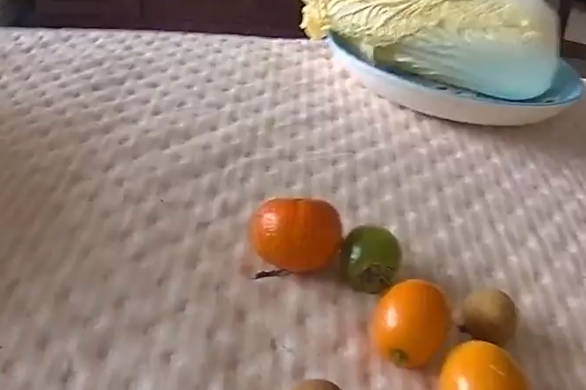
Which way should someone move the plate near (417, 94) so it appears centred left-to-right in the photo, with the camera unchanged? Left.
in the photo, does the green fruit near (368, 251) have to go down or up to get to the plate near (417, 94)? Up.
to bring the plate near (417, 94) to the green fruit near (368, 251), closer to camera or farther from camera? Closer.
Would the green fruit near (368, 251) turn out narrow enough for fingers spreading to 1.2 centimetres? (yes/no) No.
